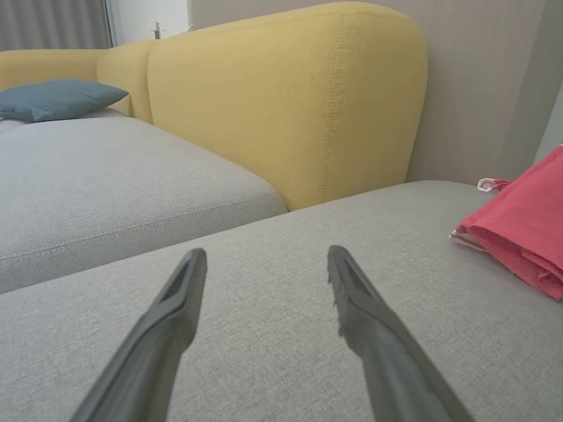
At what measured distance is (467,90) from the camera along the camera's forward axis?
67.6 cm

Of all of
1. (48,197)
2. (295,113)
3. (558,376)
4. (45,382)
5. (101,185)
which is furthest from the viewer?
(295,113)

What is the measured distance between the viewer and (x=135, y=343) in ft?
0.212

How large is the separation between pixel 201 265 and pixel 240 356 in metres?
0.131

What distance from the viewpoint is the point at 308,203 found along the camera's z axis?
2.200ft

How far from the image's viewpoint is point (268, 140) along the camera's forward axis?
0.716 meters

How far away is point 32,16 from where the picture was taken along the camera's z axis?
2.599 m

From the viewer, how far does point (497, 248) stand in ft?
1.021

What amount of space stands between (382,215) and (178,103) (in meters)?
0.941

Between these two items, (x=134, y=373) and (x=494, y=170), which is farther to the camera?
(x=494, y=170)

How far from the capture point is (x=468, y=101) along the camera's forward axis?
26.75 inches

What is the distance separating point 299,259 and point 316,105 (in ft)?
1.232

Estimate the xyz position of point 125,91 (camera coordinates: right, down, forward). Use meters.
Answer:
(-0.807, -0.623, 1.604)

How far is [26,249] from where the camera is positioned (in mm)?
398

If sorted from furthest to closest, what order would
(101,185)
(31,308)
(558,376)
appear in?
(101,185) → (31,308) → (558,376)

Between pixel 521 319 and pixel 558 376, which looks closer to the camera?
pixel 558 376

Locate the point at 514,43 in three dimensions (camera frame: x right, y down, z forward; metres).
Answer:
(0.428, -0.310, 0.597)

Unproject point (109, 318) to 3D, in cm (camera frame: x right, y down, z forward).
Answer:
(-13.5, 8.4, 23.2)

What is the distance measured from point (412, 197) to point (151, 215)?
425mm

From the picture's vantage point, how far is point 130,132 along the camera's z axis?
0.992m

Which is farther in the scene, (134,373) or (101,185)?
(101,185)

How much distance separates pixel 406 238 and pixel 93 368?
322mm

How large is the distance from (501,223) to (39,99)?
1.622 m
